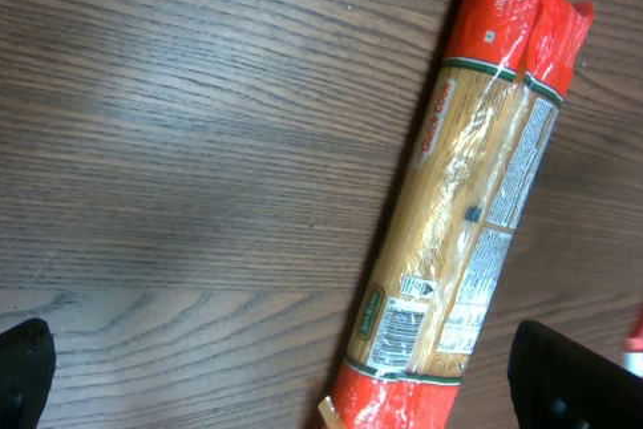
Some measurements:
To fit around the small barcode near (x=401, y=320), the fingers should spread 2.4 centimeters.
